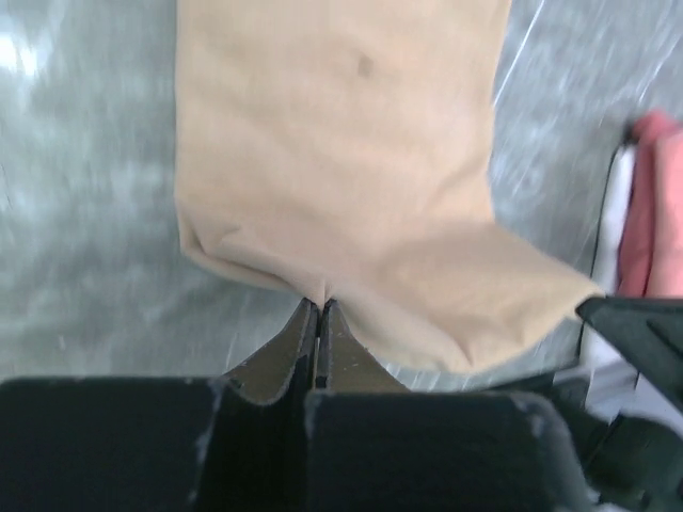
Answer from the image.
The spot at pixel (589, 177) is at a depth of 44 cm.
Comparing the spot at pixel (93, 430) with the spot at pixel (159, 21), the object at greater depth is the spot at pixel (159, 21).
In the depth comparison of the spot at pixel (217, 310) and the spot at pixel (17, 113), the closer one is the spot at pixel (17, 113).
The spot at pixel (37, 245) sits 19 cm from the camera.
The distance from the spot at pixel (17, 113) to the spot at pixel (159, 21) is 7 cm.
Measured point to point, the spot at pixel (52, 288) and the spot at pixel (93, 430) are 20 cm apart.
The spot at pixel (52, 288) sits 19 cm from the camera.
